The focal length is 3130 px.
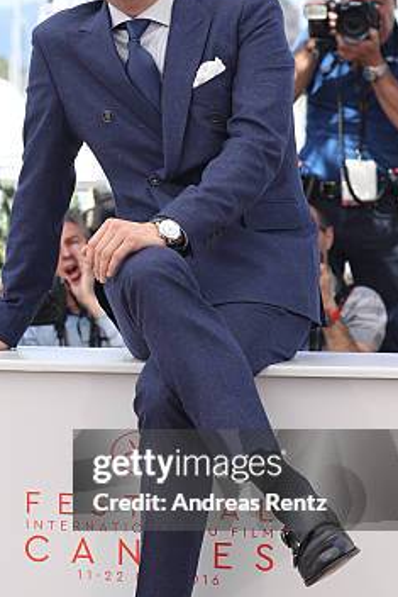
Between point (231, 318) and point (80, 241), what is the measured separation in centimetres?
371

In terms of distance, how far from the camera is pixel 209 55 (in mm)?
5438

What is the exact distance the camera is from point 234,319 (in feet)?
17.3

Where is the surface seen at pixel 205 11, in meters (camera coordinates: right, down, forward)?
(0.01, -0.50, 5.47)

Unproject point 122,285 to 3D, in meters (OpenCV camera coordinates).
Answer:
(-0.12, -0.02, 5.09)

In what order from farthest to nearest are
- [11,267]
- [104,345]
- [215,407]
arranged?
[104,345]
[11,267]
[215,407]

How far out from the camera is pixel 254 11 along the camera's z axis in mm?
5459

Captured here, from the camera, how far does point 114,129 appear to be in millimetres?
5521

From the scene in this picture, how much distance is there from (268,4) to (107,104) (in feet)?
1.09

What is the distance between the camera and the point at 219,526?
531cm

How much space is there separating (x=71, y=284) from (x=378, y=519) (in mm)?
3627

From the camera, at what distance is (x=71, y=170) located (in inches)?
229

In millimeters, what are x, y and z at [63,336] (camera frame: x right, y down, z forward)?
(-377, 106, 8689)

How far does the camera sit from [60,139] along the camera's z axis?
5717 millimetres

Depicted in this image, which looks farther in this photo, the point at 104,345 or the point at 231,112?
the point at 104,345

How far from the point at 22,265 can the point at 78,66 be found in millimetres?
436

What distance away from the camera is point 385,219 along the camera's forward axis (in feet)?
29.9

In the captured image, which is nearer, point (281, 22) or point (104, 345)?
point (281, 22)

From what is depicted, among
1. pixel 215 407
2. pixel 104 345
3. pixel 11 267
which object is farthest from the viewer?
pixel 104 345

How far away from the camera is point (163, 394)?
16.7ft

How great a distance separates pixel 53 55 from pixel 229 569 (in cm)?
99

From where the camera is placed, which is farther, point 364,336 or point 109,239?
point 364,336

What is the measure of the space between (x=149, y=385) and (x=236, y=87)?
24.1 inches
